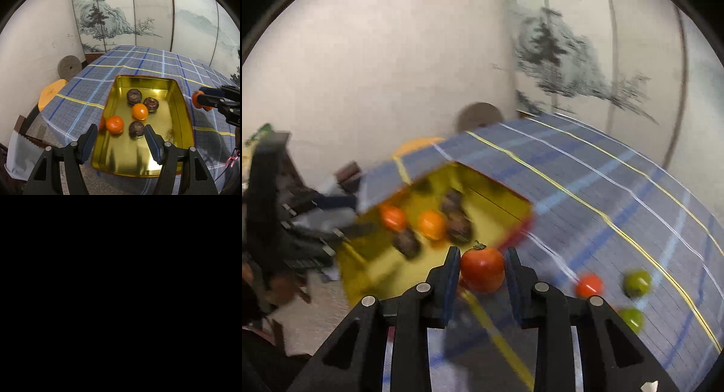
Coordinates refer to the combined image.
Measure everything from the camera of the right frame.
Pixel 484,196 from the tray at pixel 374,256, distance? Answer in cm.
19.7 cm

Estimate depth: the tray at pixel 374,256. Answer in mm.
235 mm

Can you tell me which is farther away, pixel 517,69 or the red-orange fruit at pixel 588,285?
Pixel 517,69

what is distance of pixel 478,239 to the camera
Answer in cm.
24.3 cm

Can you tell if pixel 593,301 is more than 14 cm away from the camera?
No

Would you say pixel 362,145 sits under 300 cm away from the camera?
Yes

